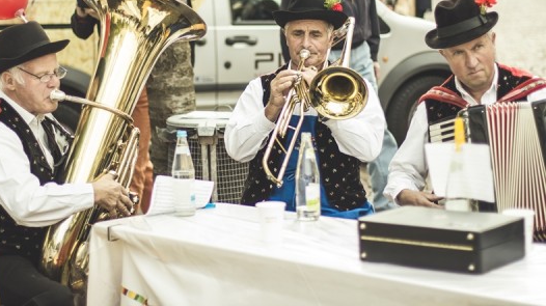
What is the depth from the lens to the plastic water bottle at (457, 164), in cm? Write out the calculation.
Edges: (459, 117), (458, 210)
Real size across the line of sight ≈ 28.3 cm
Size in pixels = √((459 − 458)² + (210 − 117)²) = 93 px
Focal length ≈ 1690 px
Depth = focal length × real size / size in pixels = 1690 × 28.3 / 93 = 514.3 cm
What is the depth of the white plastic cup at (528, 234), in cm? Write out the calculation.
Edges: (503, 210), (528, 254)
Real size across the line of sight ≈ 14.9 cm
Size in pixels = √((528 − 503)² + (254 − 210)²) = 51 px
Depth = focal length × real size / size in pixels = 1690 × 14.9 / 51 = 493.7 cm
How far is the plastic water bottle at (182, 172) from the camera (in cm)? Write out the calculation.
Edges: (180, 130), (185, 216)
Real size across the line of sight ≈ 31.7 cm
Size in pixels = √((185 − 180)² + (216 − 130)²) = 86 px
Depth = focal length × real size / size in pixels = 1690 × 31.7 / 86 = 622.9 cm
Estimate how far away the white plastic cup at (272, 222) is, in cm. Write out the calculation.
Edges: (270, 201), (270, 243)
Real size across the line of sight ≈ 13.6 cm
Size in pixels = 243 − 201 = 42 px
Depth = focal length × real size / size in pixels = 1690 × 13.6 / 42 = 547.2 cm
